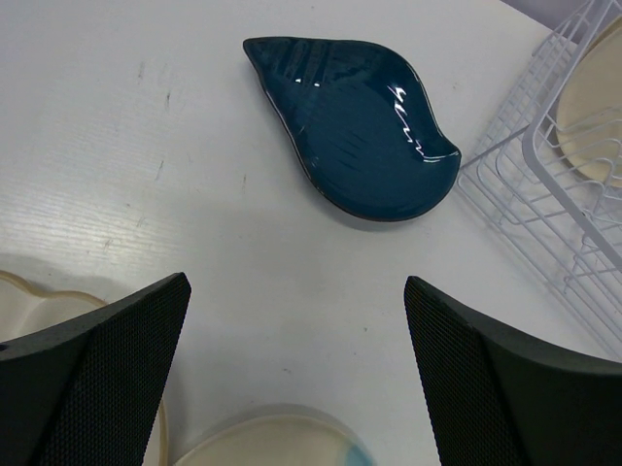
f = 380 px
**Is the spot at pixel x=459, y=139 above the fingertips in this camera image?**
Yes.

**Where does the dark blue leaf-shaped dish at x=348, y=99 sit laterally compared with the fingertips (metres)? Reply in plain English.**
The lateral shift required before the jaws line up with the dark blue leaf-shaped dish at x=348, y=99 is 0.037 m right.

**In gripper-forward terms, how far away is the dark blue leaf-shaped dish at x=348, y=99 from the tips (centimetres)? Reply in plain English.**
Ignoring sideways offset, the dark blue leaf-shaped dish at x=348, y=99 is ahead of the fingertips along the approach axis by 22.7 cm.

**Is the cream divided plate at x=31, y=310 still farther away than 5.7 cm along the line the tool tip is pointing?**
No.

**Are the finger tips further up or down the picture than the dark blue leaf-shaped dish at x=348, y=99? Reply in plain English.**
In the picture, the finger tips appear further down.

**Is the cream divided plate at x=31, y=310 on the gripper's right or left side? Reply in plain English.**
Aligning the TCP with the cream divided plate at x=31, y=310 requires a shift to the left.

